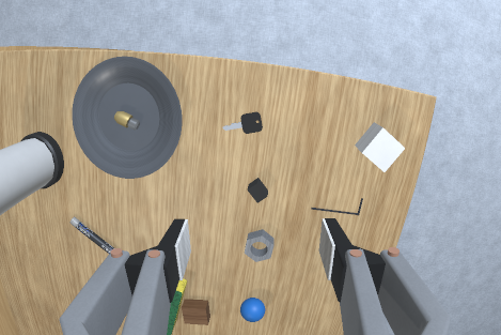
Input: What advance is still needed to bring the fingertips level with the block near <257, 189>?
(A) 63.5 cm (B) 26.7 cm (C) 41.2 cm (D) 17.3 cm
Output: (B) 26.7 cm
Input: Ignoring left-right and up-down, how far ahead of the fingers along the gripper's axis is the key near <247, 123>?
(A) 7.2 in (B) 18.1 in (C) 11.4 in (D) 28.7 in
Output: (C) 11.4 in
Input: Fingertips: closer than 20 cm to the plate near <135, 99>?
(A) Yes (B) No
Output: (B) No
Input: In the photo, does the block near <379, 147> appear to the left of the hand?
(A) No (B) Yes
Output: (A) No
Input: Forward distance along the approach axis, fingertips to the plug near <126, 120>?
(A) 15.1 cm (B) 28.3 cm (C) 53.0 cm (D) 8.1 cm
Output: (B) 28.3 cm
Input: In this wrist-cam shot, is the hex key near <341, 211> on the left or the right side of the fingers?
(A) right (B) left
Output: (A) right
